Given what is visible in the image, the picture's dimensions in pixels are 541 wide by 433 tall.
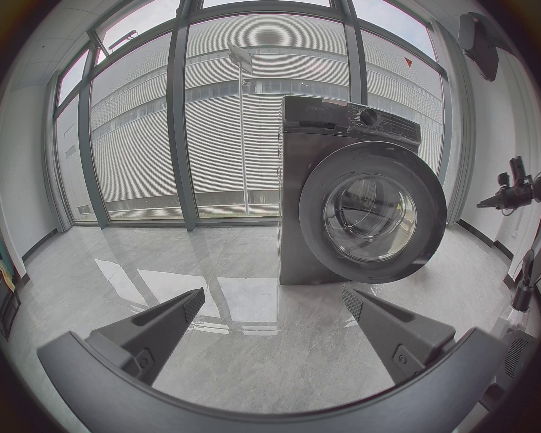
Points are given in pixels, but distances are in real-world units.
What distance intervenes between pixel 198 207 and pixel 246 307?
3.492ft

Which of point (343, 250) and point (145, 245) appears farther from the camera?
point (145, 245)

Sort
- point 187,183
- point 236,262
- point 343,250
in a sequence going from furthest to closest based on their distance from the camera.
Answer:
point 187,183
point 236,262
point 343,250

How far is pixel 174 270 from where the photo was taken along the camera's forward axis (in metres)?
0.806

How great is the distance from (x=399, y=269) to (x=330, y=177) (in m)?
0.392

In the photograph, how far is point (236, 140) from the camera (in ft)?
3.591

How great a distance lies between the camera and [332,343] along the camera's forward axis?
0.447m

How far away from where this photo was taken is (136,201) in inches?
50.19

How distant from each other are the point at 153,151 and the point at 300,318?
168.5 centimetres

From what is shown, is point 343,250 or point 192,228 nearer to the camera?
point 343,250

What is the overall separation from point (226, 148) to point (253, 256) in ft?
2.887

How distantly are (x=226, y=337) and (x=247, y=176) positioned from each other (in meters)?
1.122

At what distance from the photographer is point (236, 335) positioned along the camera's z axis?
0.493 metres

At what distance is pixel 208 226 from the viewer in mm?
1335

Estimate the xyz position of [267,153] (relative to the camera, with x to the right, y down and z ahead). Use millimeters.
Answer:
(-20, -513, 1148)

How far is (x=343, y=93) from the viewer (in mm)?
911

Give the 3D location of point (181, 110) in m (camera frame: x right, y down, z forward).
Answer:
(-0.721, -0.856, 0.912)

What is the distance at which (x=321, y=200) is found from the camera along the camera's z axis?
48.3 cm

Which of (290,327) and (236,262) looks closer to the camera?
(290,327)

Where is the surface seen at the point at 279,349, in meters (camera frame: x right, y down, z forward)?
(0.035, 0.511, 0.446)

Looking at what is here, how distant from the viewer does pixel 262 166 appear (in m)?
1.190

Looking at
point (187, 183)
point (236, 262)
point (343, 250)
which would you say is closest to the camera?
point (343, 250)

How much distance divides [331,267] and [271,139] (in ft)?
3.331
